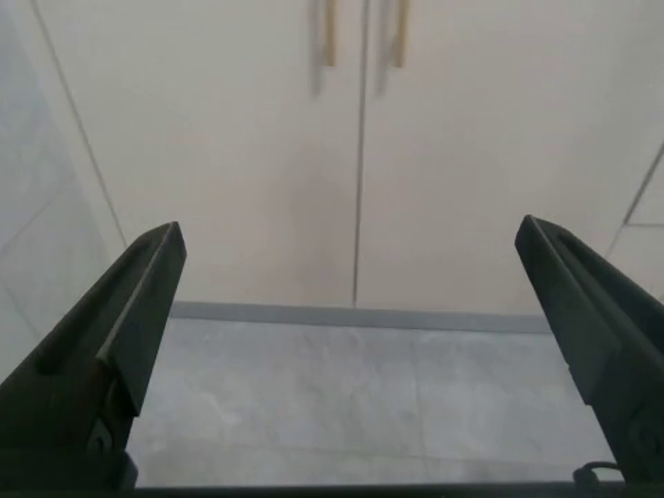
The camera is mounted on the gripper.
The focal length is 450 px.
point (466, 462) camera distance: 0.713 m
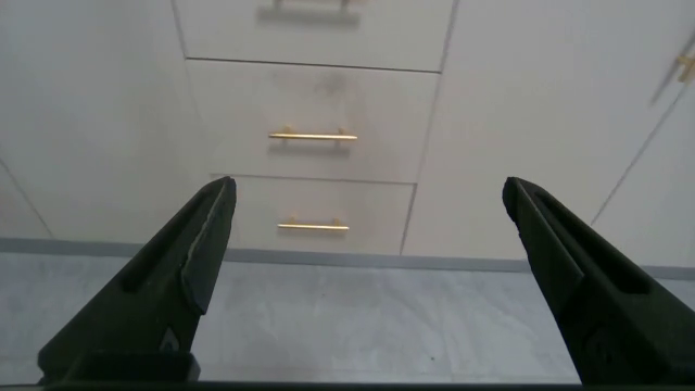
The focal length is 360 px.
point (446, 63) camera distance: 0.536 m
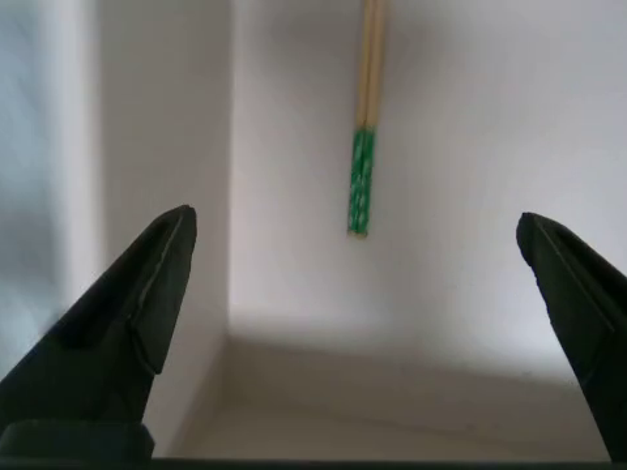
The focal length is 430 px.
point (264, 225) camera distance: 0.327 m
